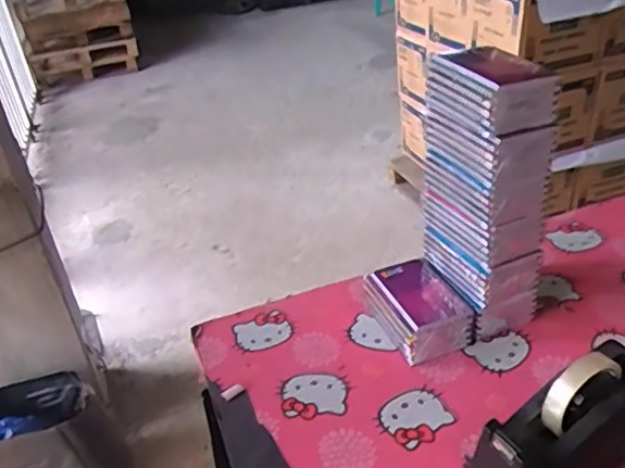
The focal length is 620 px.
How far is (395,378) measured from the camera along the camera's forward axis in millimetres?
782

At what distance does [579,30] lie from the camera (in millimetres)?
2122

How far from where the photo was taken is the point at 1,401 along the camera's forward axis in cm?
163.8

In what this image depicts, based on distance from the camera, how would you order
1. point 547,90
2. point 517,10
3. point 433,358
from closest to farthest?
point 547,90 < point 433,358 < point 517,10

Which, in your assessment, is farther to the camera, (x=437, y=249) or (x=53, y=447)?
(x=53, y=447)

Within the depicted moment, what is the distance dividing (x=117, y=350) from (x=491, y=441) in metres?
1.81

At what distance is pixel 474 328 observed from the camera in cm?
81.8

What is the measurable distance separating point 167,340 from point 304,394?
1.60 metres

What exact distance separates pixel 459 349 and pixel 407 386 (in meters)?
0.10

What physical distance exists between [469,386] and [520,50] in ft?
5.30

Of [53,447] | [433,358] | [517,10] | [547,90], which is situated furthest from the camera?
[517,10]

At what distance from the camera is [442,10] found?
2512 mm

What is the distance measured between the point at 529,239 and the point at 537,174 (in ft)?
0.28

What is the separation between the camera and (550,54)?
2.14 meters

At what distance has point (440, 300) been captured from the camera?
848 millimetres

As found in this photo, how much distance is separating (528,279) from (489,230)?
0.12m

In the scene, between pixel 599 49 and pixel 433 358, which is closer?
pixel 433 358

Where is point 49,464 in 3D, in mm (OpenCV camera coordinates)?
(-624, 547, 1475)

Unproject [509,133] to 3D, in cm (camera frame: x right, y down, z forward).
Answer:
(21.7, -11.1, 68.9)

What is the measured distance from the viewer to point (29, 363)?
1674 millimetres

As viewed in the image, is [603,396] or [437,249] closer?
[603,396]

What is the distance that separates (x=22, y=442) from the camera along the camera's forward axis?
1.47 meters

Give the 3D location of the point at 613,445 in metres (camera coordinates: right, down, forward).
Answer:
(0.300, 0.211, 0.622)
